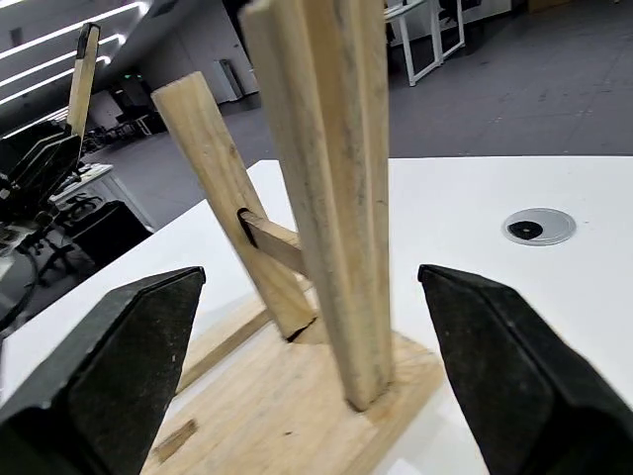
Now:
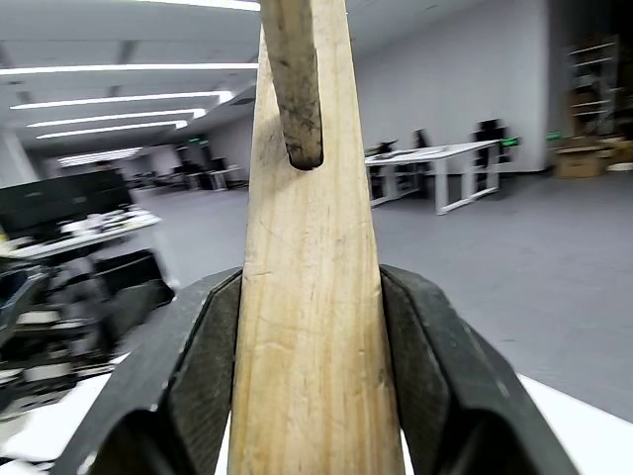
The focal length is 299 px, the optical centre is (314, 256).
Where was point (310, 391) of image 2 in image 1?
moved
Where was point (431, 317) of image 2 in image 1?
on the gripper
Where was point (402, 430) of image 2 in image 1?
on the gripper
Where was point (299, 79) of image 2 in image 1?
moved
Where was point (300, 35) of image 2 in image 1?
moved
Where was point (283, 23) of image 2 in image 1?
moved
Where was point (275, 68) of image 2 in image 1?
moved
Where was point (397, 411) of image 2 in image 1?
on the gripper
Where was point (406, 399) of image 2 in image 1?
on the gripper
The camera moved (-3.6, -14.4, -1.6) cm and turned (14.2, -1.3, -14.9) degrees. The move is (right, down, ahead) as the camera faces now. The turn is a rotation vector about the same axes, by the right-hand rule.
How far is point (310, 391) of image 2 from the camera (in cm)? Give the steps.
Same point in image 1: it moved, so can't triangulate
Depth by eye ≈ 7.3 cm
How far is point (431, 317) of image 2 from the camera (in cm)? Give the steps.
Same point in image 1: it moves with the camera, so can't triangulate
Depth by eye ≈ 6.3 cm
